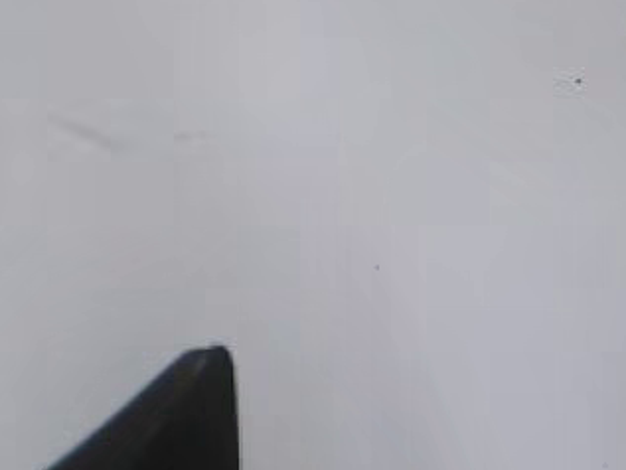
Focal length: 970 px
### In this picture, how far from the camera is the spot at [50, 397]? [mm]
Close to 365 mm.

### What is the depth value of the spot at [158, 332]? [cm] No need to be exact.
It's about 37 cm away.

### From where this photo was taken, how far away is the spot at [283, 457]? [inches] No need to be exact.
I'd estimate 14 in.

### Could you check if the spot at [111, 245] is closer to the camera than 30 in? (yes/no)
yes

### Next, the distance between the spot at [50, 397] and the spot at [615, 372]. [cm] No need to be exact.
About 20 cm.

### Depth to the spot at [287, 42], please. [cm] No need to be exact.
Estimated at 42 cm.

